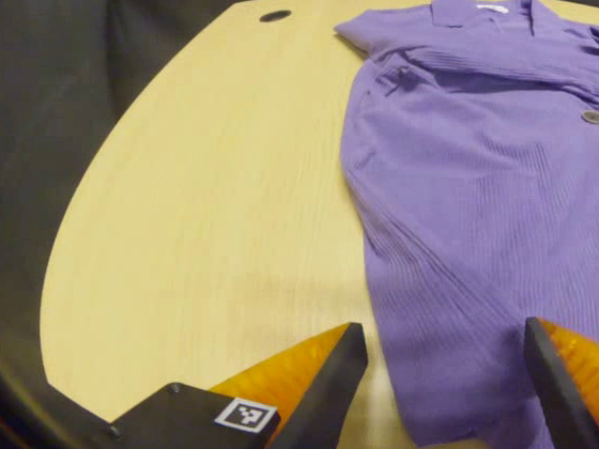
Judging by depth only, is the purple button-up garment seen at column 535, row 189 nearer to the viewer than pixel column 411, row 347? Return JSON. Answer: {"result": false}
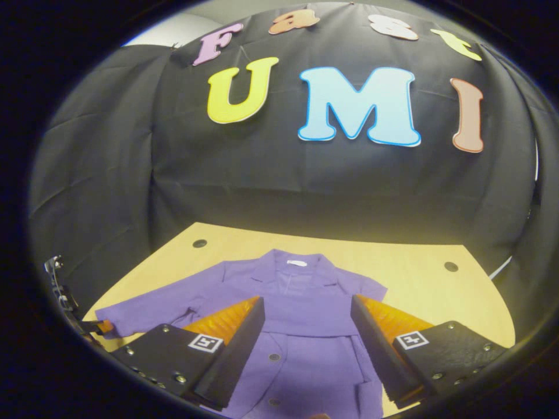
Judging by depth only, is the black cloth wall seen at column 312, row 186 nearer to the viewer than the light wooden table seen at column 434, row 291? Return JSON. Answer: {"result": false}
